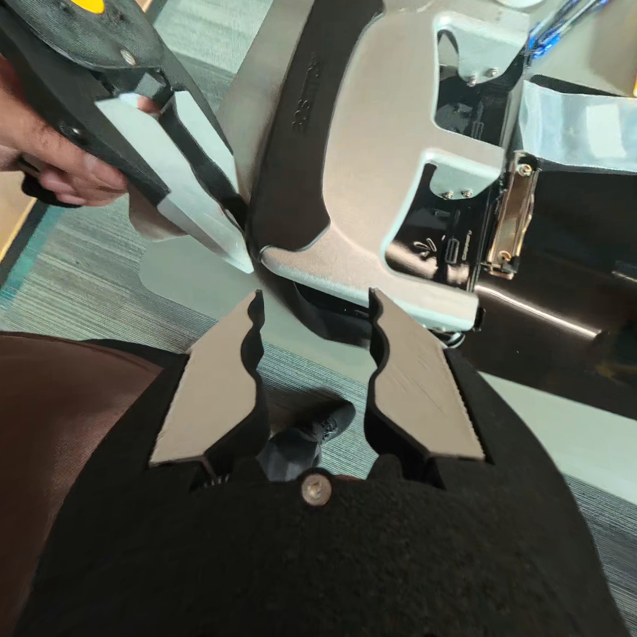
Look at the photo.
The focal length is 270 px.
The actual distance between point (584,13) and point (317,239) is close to 38 cm.
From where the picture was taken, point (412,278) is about 17 cm away.
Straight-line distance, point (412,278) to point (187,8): 185 cm.
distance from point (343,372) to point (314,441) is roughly 64 cm
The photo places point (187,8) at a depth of 121 cm.
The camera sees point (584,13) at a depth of 26 cm.
